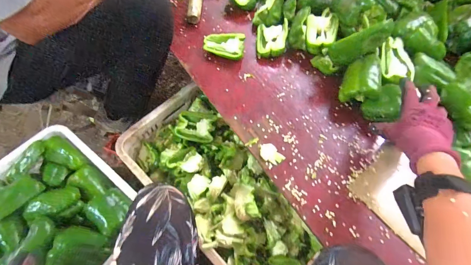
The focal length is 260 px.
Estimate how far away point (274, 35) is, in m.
0.599
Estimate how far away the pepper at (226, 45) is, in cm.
60.9
